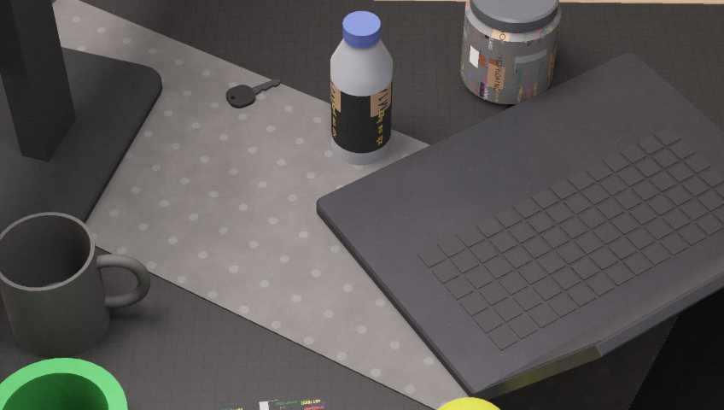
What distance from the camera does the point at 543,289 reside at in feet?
3.587

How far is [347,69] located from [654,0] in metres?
1.711

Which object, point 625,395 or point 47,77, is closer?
point 625,395

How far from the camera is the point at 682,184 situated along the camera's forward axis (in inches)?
46.02

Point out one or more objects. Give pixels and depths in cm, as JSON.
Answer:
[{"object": "mug", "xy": [69, 302], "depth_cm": 102.4}, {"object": "laptop", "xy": [545, 227], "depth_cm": 113.5}]

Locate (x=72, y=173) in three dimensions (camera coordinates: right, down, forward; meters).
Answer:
(-0.243, -0.026, 1.177)

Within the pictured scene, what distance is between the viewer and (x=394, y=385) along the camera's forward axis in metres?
1.049

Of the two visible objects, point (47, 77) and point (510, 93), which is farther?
point (510, 93)

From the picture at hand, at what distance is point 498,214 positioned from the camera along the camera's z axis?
1144mm

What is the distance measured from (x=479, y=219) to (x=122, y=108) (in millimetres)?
332

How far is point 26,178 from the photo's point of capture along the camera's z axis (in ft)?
3.852

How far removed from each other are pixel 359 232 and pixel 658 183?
255 mm

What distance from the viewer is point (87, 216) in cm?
115.3

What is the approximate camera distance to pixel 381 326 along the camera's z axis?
1085mm

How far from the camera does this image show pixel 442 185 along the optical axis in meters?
1.167

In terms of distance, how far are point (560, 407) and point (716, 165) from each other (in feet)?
0.921

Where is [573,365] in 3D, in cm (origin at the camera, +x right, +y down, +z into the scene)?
(13.1, 10.0, 87.2)

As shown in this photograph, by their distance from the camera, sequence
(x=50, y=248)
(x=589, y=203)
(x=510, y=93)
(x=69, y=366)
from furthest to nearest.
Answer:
(x=510, y=93) > (x=589, y=203) > (x=50, y=248) > (x=69, y=366)
